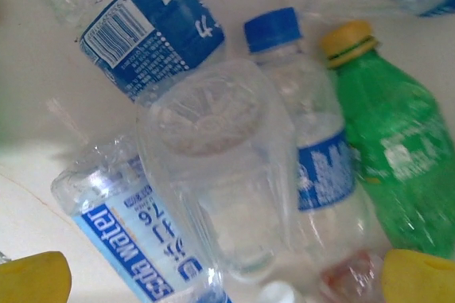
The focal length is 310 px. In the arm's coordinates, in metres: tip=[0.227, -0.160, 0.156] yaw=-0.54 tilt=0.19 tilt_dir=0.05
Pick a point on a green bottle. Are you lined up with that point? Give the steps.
Green bottle: pixel (406, 163)
Going straight down, the gripper lands at: (191, 136)
Offset right in the picture ≈ 0.120 m
Offset up in the picture ≈ -0.005 m
Picture right, in the arm's axes = (cos(yaw), sin(yaw)) = (cos(-0.54), sin(-0.54)) = (0.858, -0.514)
Picture up, in the arm's axes = (-sin(yaw), cos(yaw)) = (0.514, 0.858)
Move = offset right × picture right + offset up × picture up = 0.120 × (0.858, -0.514) + (-0.005) × (0.514, 0.858) = (0.100, -0.066) m
New position = tip + move = (0.227, -0.160) + (0.100, -0.066) = (0.327, -0.226) m
Length of the move = √(0.100² + (-0.066)²) = 0.120 m
Lined up (within 0.02 m)? 0.120 ≥ 0.02, so no
